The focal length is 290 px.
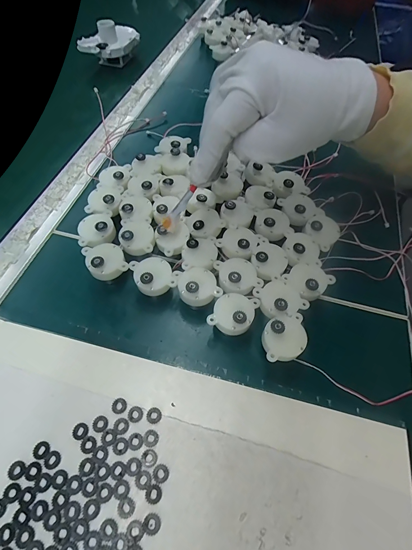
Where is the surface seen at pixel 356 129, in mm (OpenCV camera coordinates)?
(112, -109, 220)

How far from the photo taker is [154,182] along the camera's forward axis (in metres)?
0.309

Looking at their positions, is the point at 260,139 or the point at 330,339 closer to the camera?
the point at 260,139

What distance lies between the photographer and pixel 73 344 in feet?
0.787

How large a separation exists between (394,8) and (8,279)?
157.7 cm

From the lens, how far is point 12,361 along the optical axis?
0.231 meters

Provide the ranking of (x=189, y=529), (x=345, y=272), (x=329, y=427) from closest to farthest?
1. (x=189, y=529)
2. (x=329, y=427)
3. (x=345, y=272)

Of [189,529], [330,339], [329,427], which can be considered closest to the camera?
[189,529]

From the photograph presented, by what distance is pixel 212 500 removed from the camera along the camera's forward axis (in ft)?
0.618

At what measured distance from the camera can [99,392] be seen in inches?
8.64

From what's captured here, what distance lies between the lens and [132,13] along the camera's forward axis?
2.009 meters

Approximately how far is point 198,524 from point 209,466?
0.102 ft

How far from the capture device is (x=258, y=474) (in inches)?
7.70

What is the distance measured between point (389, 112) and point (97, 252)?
0.256m

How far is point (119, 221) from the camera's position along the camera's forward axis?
0.926ft

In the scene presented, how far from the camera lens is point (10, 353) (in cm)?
23.4

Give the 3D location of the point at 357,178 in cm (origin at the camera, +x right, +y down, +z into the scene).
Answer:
(17.3, -11.0, 33.6)

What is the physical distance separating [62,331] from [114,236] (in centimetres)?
9.4

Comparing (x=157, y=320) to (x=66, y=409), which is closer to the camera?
(x=66, y=409)

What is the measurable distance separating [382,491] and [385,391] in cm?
6.7

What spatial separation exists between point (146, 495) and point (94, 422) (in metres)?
0.059

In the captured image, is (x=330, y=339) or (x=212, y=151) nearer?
(x=212, y=151)

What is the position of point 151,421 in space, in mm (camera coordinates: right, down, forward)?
(-39, 105, 210)
